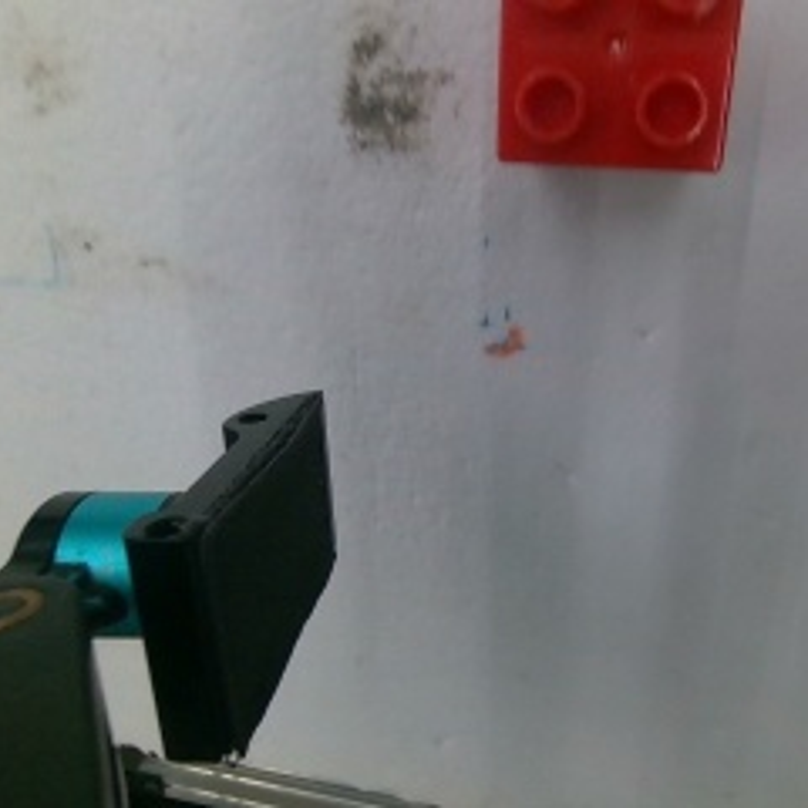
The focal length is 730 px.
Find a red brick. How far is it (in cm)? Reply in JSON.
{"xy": [617, 82], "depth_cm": 9.8}
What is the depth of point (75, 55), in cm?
15.1
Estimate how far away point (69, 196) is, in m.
0.161
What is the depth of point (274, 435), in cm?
8.8
